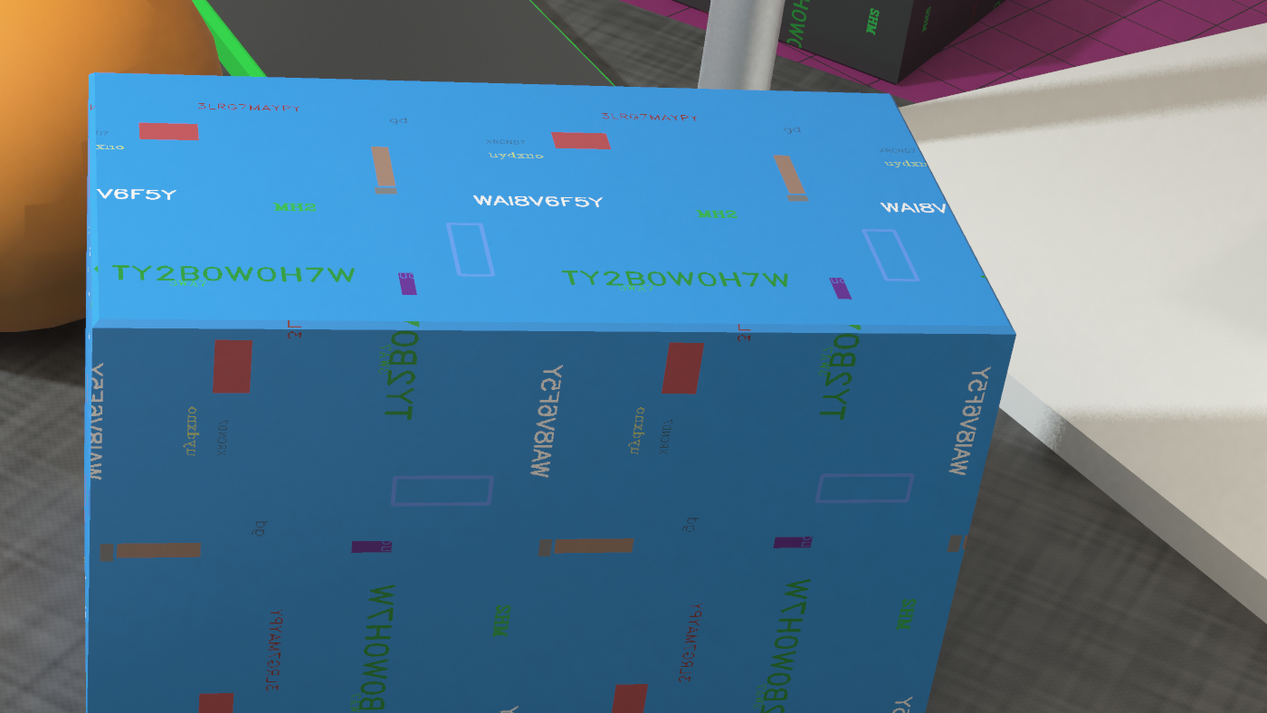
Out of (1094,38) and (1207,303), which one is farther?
(1094,38)

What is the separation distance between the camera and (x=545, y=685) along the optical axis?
372 mm

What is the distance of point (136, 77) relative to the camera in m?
0.378

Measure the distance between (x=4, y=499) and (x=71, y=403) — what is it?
0.092 feet

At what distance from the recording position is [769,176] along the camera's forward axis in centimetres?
37.7

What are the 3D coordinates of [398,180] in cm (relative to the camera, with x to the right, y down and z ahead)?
(-3.2, -2.4, 36.3)

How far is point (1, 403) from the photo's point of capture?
0.433m

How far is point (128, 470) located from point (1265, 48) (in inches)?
13.10

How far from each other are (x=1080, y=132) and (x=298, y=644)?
244mm

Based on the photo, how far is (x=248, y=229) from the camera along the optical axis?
0.348 m

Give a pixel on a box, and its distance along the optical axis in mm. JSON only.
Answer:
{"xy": [522, 399], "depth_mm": 344}

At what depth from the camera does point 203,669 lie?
0.360m

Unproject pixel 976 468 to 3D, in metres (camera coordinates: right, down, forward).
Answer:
(0.047, 0.015, 0.363)

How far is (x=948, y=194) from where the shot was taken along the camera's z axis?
0.515m

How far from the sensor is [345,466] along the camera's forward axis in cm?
34.5

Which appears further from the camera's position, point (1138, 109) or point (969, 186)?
point (1138, 109)

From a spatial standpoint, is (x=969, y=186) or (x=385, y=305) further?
(x=969, y=186)
